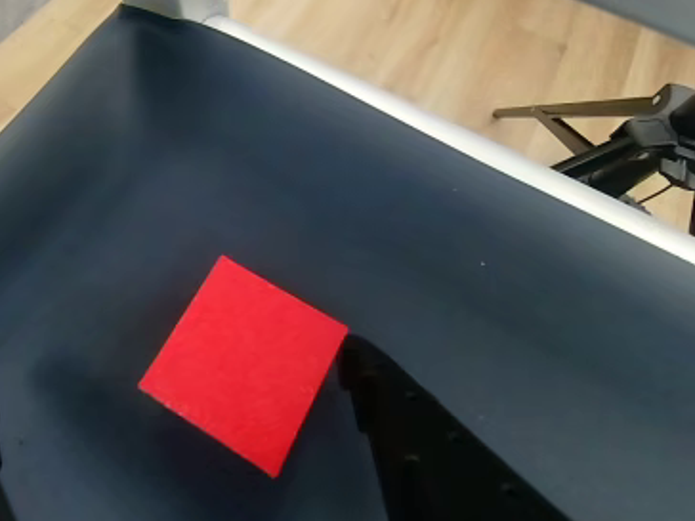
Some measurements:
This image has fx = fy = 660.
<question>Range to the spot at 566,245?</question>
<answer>7.3 in</answer>
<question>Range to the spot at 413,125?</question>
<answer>7.7 in</answer>
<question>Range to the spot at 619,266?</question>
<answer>7.3 in</answer>
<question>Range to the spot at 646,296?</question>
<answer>7.2 in</answer>
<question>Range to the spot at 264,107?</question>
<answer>7.5 in</answer>
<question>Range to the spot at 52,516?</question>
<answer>5.5 in</answer>
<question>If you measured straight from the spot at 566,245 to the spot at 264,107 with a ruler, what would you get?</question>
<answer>3.6 in</answer>
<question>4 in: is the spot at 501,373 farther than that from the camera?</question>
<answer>yes</answer>
